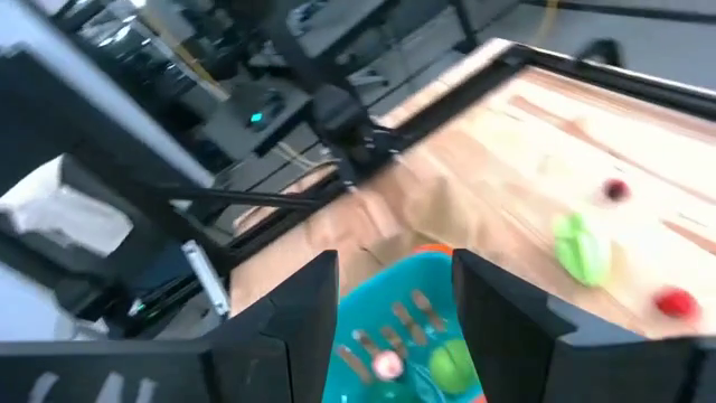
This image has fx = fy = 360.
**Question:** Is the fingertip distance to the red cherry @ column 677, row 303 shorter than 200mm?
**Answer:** no

